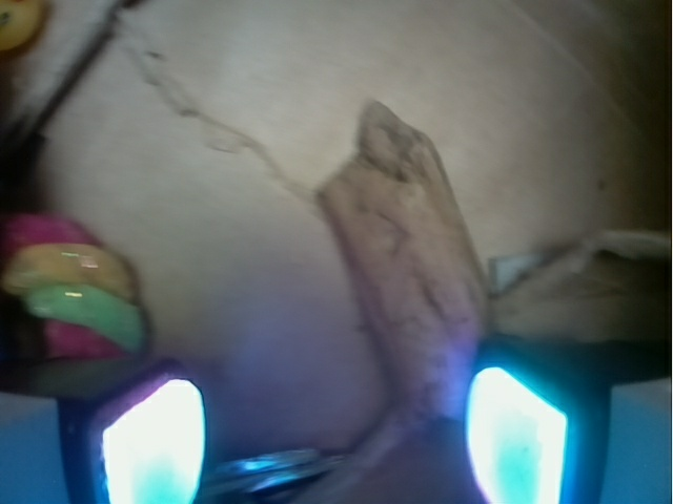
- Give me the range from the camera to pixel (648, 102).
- 94 mm
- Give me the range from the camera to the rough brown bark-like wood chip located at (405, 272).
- 89 mm
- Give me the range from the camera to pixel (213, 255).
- 92 mm
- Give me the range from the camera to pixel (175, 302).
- 91 mm
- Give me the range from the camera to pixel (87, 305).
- 83 mm
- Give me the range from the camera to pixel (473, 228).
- 95 mm
